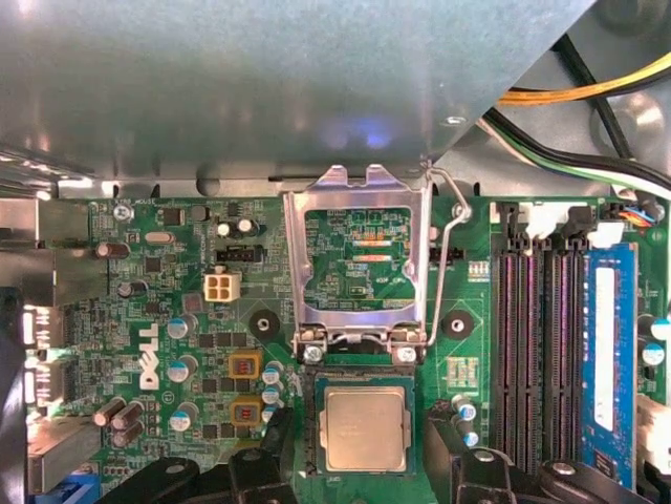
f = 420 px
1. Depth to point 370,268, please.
Approx. 160 millimeters.
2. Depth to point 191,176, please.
Approx. 166 millimeters.
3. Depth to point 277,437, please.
Approx. 126 millimeters.
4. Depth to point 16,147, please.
Approx. 119 millimeters.
